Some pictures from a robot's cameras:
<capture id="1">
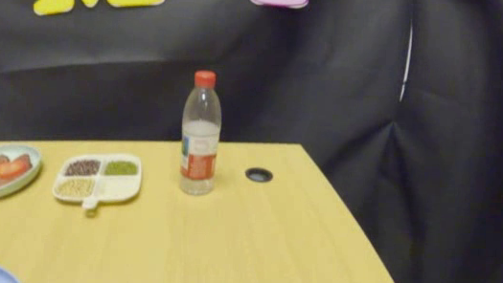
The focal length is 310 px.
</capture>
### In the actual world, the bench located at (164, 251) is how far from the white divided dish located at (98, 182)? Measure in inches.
8.2 inches.

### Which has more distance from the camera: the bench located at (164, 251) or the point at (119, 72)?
The point at (119, 72).

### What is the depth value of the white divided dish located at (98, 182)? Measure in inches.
19.6 inches.

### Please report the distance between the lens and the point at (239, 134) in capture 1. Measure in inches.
35.5 inches.

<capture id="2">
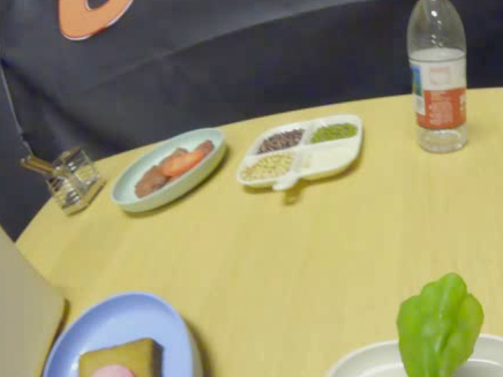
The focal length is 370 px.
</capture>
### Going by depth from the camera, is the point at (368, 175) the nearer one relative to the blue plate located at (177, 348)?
No.

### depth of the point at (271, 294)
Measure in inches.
12.4 inches.

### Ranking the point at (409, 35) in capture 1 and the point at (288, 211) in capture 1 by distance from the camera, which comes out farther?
The point at (409, 35) in capture 1.

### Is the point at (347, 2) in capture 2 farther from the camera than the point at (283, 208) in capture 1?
Yes.

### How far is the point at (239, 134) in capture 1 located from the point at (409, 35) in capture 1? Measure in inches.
25.6 inches.

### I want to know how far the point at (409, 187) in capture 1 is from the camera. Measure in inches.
32.1 inches.

